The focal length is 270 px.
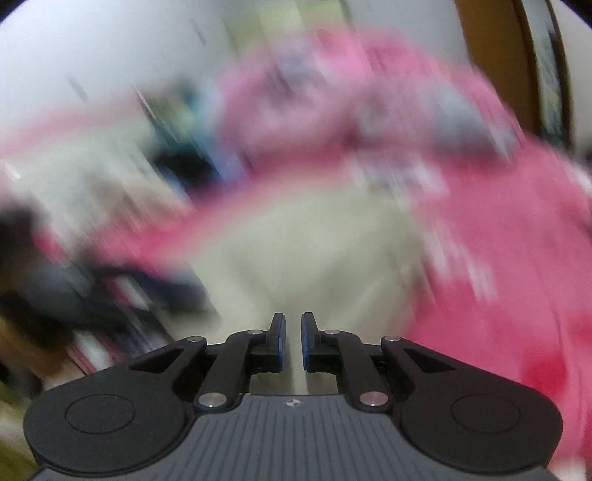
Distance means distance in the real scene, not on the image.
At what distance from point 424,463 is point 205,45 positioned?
2564 millimetres

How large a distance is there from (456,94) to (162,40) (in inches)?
75.60

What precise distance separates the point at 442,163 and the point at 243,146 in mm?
610

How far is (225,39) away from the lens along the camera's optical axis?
191.2 cm

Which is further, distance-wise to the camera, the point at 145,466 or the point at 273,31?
the point at 273,31

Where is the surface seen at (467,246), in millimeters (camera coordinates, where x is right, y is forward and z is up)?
(205, 280, 11)

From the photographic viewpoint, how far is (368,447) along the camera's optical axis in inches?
1.68

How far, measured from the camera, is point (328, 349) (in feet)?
0.298

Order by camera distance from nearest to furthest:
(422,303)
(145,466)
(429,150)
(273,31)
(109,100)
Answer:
(145,466) < (422,303) < (429,150) < (109,100) < (273,31)

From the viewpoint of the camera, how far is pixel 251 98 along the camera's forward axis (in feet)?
2.705

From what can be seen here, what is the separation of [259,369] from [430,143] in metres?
0.679

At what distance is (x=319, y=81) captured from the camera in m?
0.777

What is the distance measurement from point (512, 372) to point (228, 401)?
0.192m

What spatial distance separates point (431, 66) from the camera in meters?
0.764

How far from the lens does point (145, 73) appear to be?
127.7cm

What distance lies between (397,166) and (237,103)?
589 millimetres

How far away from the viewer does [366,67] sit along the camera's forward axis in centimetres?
80.6

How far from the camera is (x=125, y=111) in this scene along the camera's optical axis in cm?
118.4

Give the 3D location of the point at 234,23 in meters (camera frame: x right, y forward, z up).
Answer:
(-0.551, 1.841, 2.152)

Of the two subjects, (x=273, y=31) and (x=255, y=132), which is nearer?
(x=255, y=132)

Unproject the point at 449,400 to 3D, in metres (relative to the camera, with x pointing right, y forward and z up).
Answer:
(0.037, 0.051, -0.034)

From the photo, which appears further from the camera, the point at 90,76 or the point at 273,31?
the point at 273,31

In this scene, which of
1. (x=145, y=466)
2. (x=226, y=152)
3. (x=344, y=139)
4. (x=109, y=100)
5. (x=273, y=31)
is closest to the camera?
(x=145, y=466)
